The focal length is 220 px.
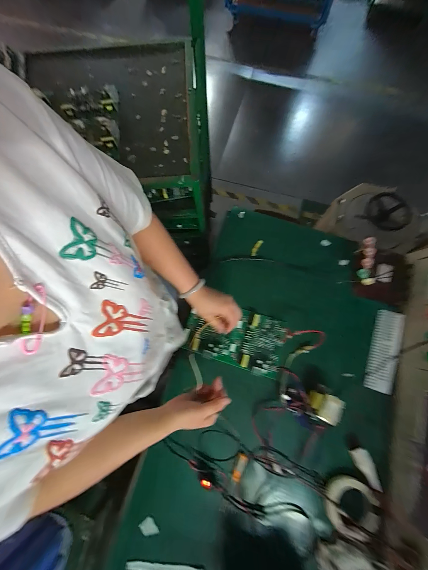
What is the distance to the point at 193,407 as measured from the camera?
40.0 cm

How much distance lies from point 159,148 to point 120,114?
6.71 inches

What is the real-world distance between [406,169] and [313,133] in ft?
2.416

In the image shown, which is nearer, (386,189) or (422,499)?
(422,499)

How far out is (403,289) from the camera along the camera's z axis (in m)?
0.599

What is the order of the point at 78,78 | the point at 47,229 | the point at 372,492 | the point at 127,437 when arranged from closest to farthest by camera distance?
1. the point at 47,229
2. the point at 127,437
3. the point at 372,492
4. the point at 78,78

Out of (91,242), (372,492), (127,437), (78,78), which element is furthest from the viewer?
(78,78)

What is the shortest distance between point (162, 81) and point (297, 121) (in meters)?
1.532

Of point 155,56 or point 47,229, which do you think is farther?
point 155,56

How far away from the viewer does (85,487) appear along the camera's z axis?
0.325 metres

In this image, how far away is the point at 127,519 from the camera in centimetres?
47.8

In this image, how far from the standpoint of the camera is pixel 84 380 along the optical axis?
0.750 feet

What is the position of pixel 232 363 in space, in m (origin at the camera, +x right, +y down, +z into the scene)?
(0.047, 0.207, 0.568)

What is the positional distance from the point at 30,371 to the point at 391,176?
85.56 inches

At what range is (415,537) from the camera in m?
0.387

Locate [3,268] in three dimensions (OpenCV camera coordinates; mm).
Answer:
(-160, -13, 165)

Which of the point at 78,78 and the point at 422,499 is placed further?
the point at 78,78

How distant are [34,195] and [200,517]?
0.676 m

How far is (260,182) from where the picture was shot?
1.774 metres

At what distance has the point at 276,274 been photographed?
2.089ft

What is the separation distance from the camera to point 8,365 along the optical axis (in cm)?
17.5

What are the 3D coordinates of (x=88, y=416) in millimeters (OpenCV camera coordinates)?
(-133, 139, 230)

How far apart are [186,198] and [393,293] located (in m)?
0.665
